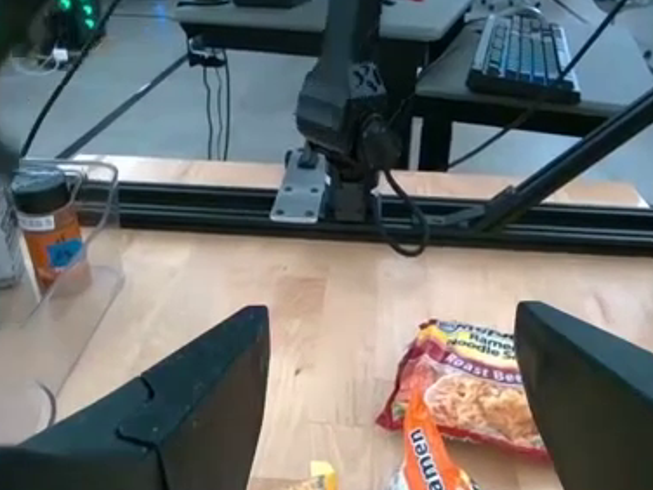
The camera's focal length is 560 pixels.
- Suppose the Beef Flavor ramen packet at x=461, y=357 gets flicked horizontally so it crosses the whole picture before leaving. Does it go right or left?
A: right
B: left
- B
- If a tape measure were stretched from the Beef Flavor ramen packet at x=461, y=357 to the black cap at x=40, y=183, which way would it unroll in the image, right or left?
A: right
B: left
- B
